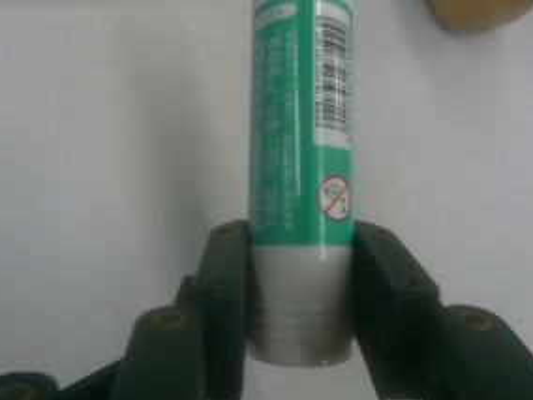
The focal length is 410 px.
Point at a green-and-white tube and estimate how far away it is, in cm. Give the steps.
Pixel: (299, 177)
Edge pixels: (250, 183), (351, 183)
Apparent size = 351 - 250 = 101 px
Actual size: about 1.9 cm
Depth = focal length * actual size / apparent size = 410 * 1.9 / 101 = 7.7 cm
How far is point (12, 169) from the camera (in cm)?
13.0
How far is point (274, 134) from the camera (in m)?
0.076
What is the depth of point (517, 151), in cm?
22.4
